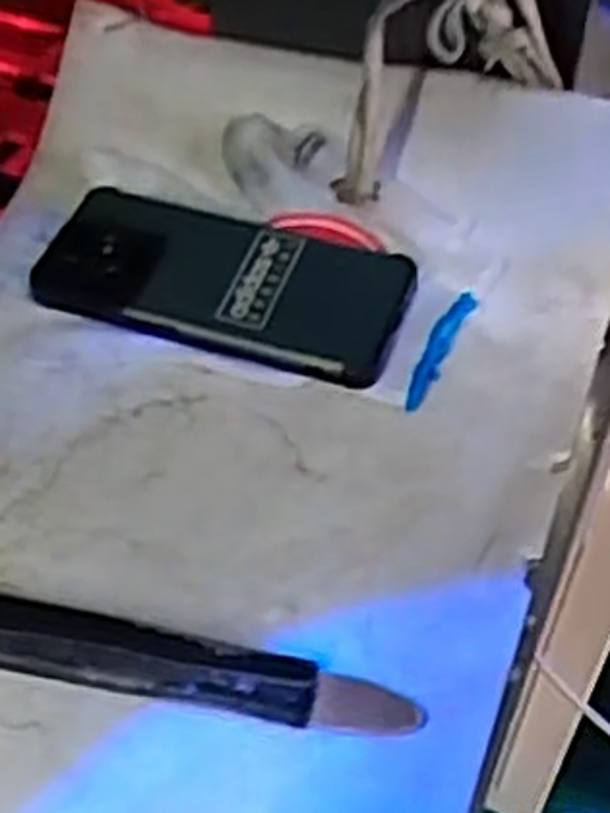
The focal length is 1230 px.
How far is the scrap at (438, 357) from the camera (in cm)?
54.3
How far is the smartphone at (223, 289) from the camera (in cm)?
55.9
